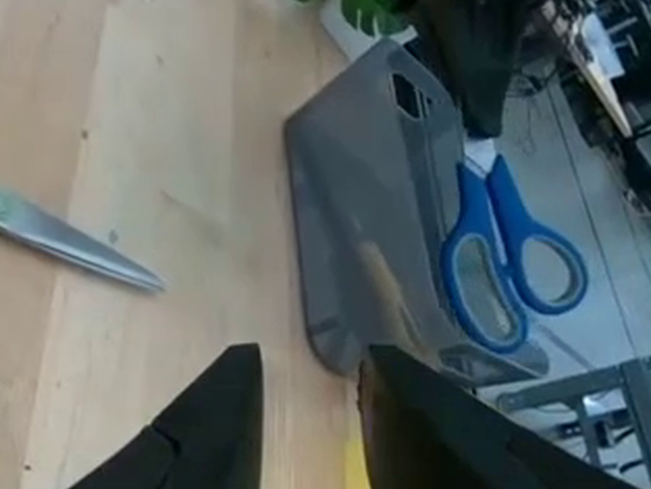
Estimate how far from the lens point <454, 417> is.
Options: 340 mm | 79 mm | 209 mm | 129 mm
79 mm
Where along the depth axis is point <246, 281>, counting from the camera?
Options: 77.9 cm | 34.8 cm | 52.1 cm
34.8 cm
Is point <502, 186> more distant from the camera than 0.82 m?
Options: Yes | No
No
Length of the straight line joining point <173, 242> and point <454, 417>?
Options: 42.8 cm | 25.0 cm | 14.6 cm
25.0 cm
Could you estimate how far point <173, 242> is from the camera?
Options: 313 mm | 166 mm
313 mm
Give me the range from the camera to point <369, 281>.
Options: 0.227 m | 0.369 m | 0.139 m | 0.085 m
0.369 m
